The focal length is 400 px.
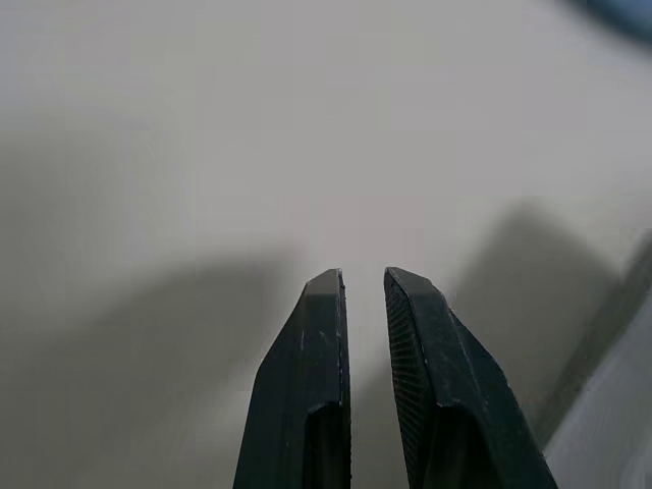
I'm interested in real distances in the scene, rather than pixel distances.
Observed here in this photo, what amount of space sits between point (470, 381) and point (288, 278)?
0.263 ft

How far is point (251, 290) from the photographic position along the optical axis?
0.129 metres

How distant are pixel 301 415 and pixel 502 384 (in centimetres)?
3.2

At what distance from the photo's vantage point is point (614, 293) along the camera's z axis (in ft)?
0.514

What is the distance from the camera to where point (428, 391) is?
6.1cm

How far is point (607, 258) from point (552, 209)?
29mm

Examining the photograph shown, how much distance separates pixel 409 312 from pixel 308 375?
23 millimetres

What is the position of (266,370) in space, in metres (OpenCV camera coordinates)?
(-0.010, 0.021, 0.068)

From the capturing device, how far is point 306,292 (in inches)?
3.19

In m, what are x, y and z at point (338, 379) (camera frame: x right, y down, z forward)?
(0.002, 0.020, 0.062)

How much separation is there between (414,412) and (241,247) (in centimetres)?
8.5

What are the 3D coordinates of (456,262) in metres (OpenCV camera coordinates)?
(0.049, 0.006, 0.150)

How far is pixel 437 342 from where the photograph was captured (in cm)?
6.7

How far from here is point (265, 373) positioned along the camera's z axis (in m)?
0.067

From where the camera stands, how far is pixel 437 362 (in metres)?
0.064

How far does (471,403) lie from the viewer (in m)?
0.058

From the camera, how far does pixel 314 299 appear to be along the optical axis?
0.257ft
